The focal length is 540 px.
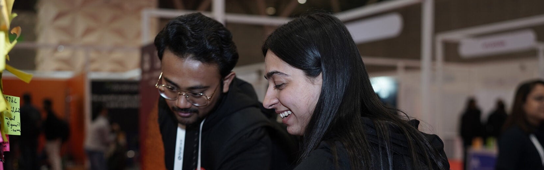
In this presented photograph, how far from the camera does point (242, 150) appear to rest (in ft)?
5.50

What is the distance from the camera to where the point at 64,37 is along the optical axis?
8.73m

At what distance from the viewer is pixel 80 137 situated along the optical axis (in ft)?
29.1

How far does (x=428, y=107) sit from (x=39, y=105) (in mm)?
7796

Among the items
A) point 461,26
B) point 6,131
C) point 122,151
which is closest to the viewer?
point 6,131

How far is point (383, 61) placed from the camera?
9984mm

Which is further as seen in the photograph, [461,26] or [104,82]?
[461,26]

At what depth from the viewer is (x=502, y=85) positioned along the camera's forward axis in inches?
471

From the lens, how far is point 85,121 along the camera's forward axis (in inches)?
337

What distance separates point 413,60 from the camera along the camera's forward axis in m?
14.7

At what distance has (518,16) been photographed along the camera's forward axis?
13.1 meters

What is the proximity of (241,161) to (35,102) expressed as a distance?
870cm

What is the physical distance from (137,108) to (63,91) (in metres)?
1.75

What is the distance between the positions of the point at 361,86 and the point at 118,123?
800 centimetres

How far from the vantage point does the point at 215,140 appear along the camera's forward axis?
1.75 m

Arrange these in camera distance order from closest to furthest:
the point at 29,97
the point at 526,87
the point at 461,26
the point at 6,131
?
the point at 6,131
the point at 526,87
the point at 29,97
the point at 461,26

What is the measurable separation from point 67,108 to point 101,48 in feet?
7.88

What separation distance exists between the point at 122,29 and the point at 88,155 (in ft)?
9.02

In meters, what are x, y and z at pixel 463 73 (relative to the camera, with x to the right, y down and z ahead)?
(4.51, -0.27, 12.75)

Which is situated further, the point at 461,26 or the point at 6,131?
the point at 461,26

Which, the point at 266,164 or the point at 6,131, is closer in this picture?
the point at 6,131

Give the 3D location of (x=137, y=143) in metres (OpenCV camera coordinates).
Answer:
(-2.25, 0.99, 9.10)

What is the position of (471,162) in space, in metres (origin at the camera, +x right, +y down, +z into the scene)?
(2.39, 0.92, 6.46)
